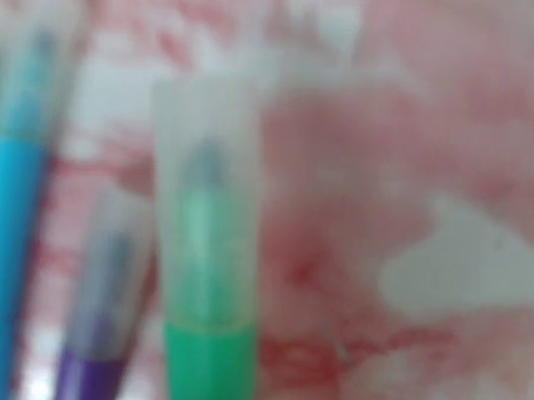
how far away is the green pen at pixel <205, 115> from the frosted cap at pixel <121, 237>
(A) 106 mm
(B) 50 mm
(B)
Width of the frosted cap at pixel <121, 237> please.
15 mm
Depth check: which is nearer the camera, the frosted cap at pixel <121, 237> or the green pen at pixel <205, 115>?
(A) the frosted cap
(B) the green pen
(B)
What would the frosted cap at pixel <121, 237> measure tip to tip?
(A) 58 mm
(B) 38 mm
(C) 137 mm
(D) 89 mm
(B)
